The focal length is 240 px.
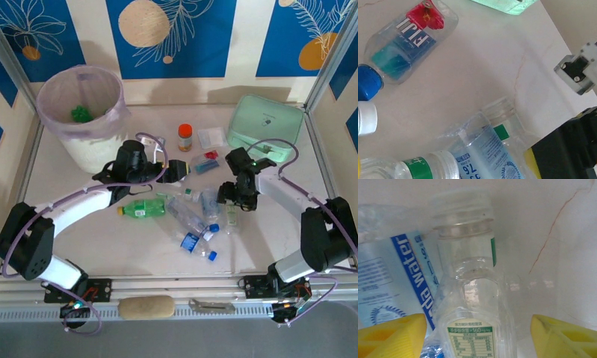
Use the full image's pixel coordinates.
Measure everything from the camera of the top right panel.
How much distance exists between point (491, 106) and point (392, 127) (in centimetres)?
15.1

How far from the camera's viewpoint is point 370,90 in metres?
0.22

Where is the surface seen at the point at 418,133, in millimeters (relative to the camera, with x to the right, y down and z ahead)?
(-67, 50, 274)

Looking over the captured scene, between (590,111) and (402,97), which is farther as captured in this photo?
(402,97)

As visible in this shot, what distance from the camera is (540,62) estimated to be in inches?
19.29

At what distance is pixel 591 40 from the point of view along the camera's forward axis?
619 mm

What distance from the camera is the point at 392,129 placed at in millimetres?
257

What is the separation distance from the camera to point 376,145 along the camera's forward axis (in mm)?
242

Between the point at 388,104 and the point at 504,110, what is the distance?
178mm

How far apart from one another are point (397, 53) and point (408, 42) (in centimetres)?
1.8

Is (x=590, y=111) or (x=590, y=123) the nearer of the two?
(x=590, y=123)

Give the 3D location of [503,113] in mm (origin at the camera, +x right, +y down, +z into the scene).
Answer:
(40, 36, 371)

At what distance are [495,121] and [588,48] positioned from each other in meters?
0.17

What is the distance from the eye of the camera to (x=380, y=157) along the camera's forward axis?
23.7 cm

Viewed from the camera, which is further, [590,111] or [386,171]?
[590,111]

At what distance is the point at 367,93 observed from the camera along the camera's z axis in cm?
21.3

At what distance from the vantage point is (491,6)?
428 millimetres
